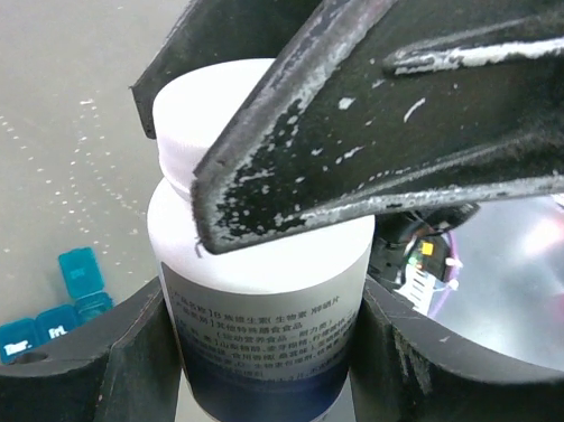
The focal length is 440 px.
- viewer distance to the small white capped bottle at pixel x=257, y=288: 0.080 meters.
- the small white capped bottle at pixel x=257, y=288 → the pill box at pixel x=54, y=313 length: 0.313 meters.
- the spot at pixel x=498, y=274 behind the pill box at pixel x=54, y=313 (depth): 0.238 meters.
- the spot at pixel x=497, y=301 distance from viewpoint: 0.545 meters.
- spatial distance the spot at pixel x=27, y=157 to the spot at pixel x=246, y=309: 0.415 meters.
